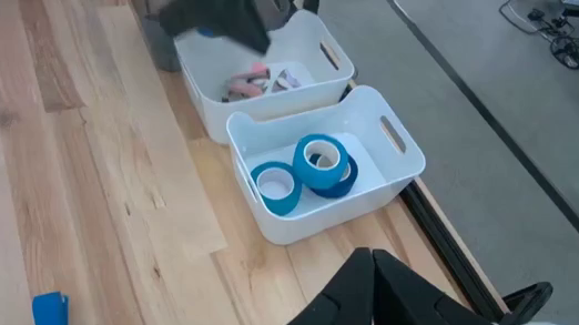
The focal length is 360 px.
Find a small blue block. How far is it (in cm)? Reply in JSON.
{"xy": [50, 304], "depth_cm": 30.4}
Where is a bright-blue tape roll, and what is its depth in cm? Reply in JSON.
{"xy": [278, 184], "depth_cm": 42.2}
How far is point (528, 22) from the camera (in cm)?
266.5
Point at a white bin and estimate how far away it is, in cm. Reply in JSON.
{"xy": [215, 59], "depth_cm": 47.2}
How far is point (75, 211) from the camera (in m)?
0.367
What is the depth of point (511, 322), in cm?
38.9
